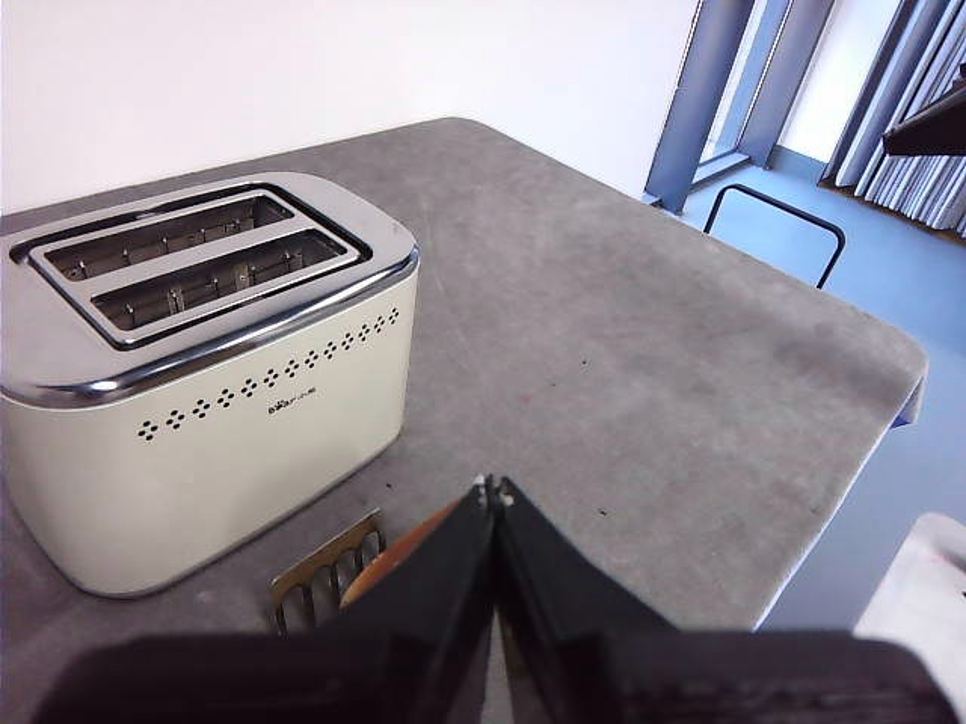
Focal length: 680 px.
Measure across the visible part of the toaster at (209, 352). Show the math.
Real size ~ 22.5 cm
Edge pixels: (171, 192), (253, 536)
Size in the image = sqrt((253 - 171)**2 + (536 - 192)**2) = 354 px
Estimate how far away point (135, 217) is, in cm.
42.0
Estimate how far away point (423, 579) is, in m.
0.091
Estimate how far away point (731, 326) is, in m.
0.765
